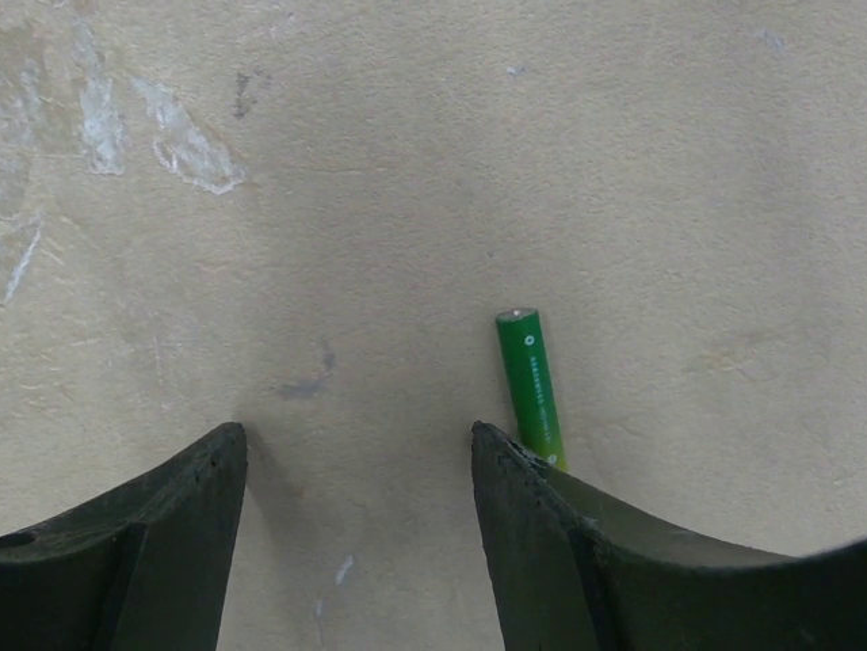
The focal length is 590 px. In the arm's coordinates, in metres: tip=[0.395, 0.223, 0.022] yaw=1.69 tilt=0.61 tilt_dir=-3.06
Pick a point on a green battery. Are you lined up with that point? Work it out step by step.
Green battery: pixel (520, 328)
Where the gripper would land if lowered straight down: (358, 430)
Offset right in the image ≈ 0.040 m
Offset up in the image ≈ 0.027 m
Image right, in the arm's axes = (cos(yaw), sin(yaw)) = (cos(1.69), sin(1.69)) = (-0.119, 0.993)
Image up, in the arm's axes = (-sin(yaw), cos(yaw)) = (-0.993, -0.119)
Move = offset right * image right + offset up * image up = 0.040 * (-0.119, 0.993) + 0.027 * (-0.993, -0.119) = (-0.032, 0.037) m
Target = tip + move = (0.395, 0.223) + (-0.032, 0.037) = (0.363, 0.260) m
Length of the move = sqrt((-0.032)^2 + 0.037^2) = 0.049 m
Lined up (within 0.02 m)? 0.049 >= 0.02, so no
